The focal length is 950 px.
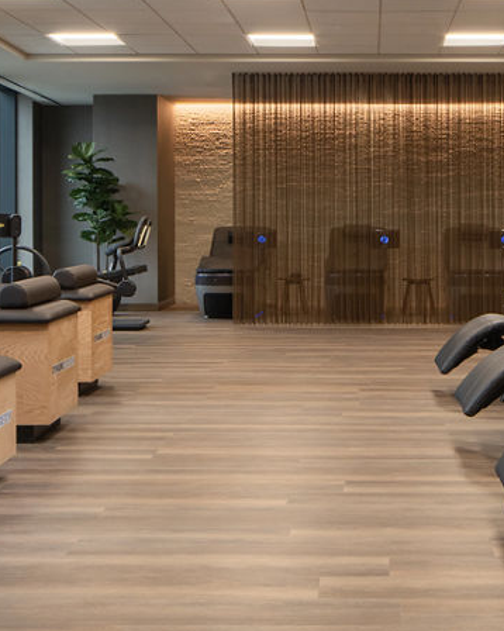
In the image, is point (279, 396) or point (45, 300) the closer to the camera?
point (45, 300)

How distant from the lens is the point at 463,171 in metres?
11.4

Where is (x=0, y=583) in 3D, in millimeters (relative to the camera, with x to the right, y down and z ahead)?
(-761, 813, 2974)

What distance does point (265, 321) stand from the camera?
11634mm

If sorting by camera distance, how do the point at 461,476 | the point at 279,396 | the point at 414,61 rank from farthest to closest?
1. the point at 414,61
2. the point at 279,396
3. the point at 461,476

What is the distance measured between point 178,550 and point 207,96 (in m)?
10.9

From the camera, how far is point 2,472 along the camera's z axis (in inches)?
171

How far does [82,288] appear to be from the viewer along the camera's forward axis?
6386mm

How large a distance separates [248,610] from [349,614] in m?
0.28

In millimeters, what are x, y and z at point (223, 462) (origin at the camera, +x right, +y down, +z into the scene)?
(-134, 690, 4530)

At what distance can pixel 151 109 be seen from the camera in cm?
1307

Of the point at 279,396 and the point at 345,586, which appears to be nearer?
the point at 345,586

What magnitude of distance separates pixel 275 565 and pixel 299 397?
3223 millimetres

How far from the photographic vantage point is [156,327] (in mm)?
11094

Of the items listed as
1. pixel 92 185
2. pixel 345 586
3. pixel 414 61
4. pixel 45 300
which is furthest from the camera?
pixel 92 185

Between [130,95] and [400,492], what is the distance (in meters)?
10.1

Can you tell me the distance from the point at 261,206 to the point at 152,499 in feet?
26.1

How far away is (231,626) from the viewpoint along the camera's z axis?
8.54ft

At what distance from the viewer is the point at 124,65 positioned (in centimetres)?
1099

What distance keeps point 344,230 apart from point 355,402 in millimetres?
5657

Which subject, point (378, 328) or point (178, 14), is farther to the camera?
point (378, 328)

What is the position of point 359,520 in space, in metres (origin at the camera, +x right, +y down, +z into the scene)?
(0.40, 0.76, 3.58)

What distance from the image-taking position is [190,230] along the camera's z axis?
14215 mm
